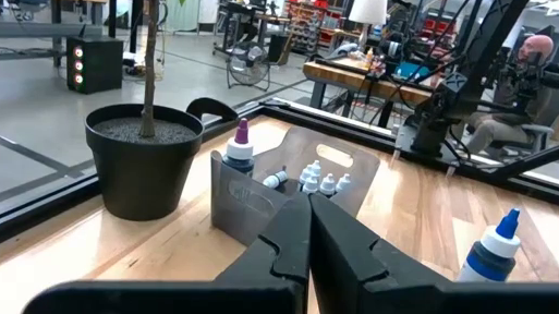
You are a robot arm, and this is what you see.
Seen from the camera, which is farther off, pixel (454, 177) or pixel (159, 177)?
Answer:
Pixel (454, 177) sits farther back.
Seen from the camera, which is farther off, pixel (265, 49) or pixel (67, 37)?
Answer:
Pixel (265, 49) sits farther back.
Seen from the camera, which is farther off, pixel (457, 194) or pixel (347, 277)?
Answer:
Pixel (457, 194) sits farther back.
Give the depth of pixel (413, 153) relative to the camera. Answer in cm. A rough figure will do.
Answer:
Roughly 67 centimetres.
